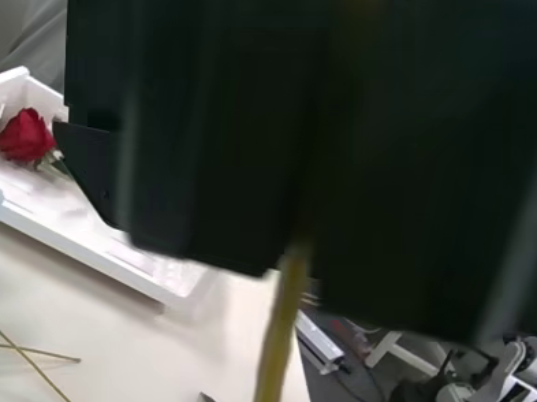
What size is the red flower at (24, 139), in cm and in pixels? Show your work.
Physical size ≈ 7.6 cm
Edge pixels: (4, 157), (44, 123)
Size in pixels = √((44 - 4)² + (157 - 123)²) = 52 px
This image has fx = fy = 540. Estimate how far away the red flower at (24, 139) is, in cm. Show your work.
Distance from the camera = focal length · physical size / size in pixels = 540 · 7.6 / 52 = 78.9 cm
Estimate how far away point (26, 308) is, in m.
0.549
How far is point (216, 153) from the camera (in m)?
0.066
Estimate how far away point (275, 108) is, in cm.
6.3
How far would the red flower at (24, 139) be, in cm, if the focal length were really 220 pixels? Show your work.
Distance from the camera = focal length · physical size / size in pixels = 220 · 7.6 / 52 = 32.2 cm
